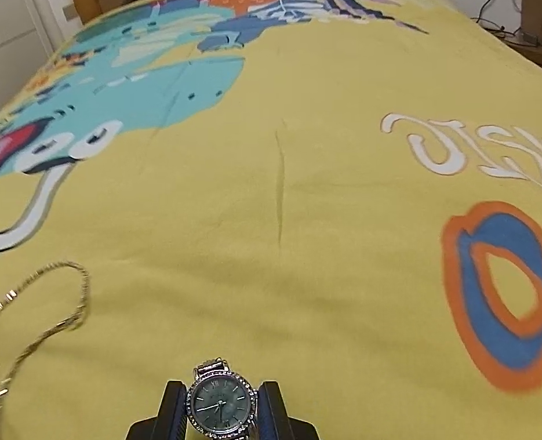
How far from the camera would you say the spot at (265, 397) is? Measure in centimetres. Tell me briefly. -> 9.8 cm, roughly.
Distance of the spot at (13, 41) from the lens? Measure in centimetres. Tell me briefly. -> 120.1 cm or so.
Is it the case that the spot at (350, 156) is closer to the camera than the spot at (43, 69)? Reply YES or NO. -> YES
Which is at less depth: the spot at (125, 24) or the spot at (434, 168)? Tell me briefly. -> Going with the spot at (434, 168).
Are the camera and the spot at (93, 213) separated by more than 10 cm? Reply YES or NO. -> YES
